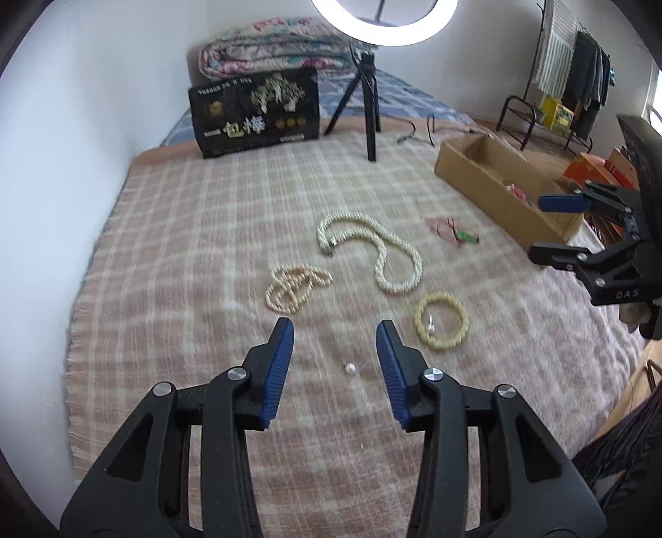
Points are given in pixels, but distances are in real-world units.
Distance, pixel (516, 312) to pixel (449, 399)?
Somewhere around 0.245 m.

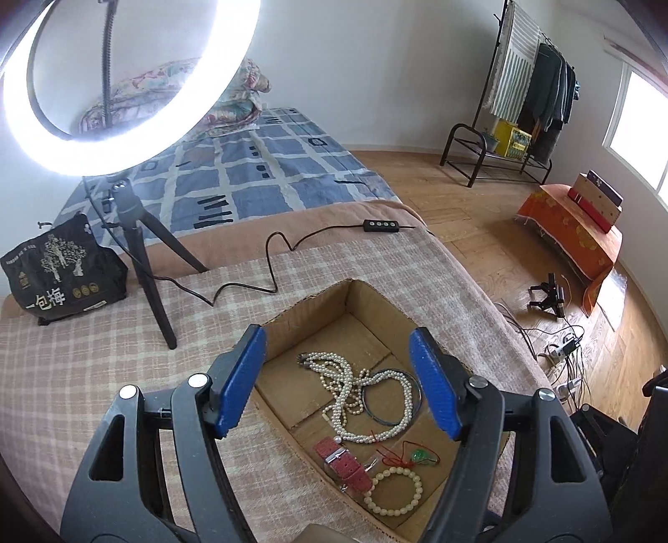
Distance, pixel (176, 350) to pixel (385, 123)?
Somewhere around 1.741 m.

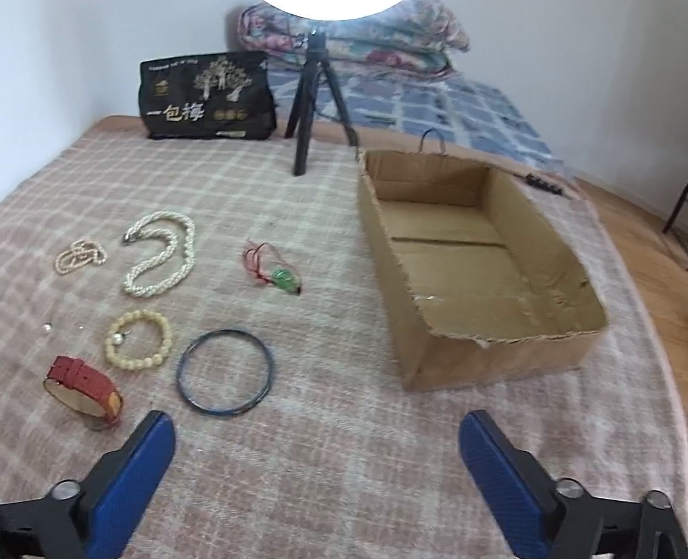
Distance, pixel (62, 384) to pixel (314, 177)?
Somewhere around 0.369 m.

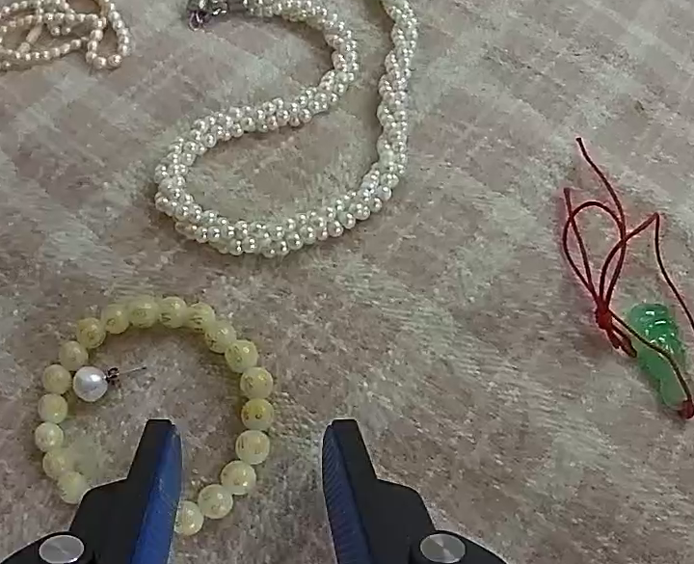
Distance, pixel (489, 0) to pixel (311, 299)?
Somewhere around 0.135 m.

